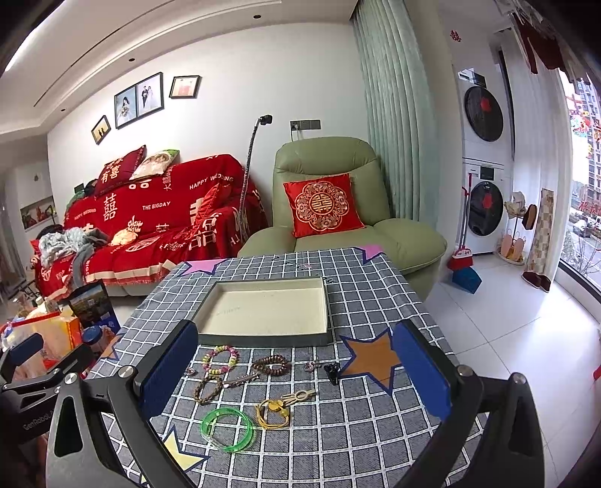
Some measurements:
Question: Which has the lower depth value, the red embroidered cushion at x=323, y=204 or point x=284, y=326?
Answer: Point x=284, y=326, by the look of it.

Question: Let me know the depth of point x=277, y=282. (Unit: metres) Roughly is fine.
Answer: I'd say 0.60 m.

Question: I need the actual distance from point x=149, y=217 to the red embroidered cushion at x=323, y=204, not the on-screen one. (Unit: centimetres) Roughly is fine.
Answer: Roughly 151 cm in a straight line.

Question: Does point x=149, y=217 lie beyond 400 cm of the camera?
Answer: nope

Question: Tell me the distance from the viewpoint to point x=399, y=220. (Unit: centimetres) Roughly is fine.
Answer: I'd estimate 122 cm.

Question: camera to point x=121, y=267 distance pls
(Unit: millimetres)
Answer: Roughly 1284 mm.

